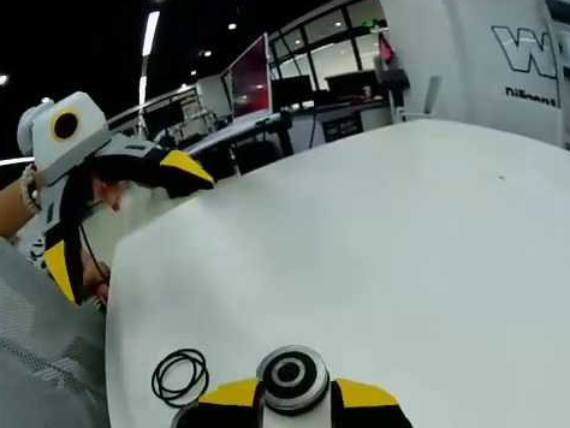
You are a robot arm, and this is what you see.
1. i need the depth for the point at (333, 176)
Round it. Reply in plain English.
It's 42 centimetres away.
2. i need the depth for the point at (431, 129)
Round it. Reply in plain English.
It's 60 centimetres away.
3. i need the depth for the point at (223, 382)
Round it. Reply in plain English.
It's 14 centimetres away.
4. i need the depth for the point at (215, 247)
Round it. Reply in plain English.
It's 31 centimetres away.
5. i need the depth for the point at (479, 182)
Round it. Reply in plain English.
It's 29 centimetres away.
